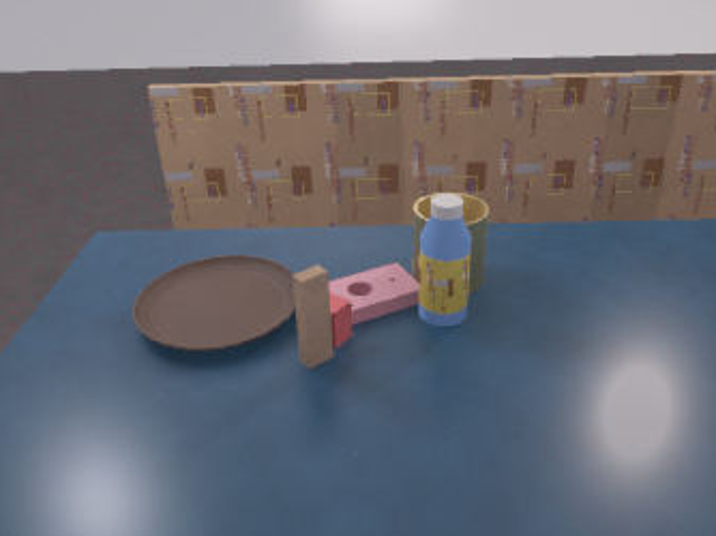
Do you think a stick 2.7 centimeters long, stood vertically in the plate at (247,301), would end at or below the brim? no
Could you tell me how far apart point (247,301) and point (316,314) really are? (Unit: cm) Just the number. 14.0
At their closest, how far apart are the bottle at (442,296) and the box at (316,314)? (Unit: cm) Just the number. 10.6
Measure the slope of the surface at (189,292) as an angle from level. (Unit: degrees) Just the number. 1
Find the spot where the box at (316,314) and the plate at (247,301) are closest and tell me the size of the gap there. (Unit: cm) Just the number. 4.1
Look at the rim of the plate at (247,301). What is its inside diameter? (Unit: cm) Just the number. 16.7
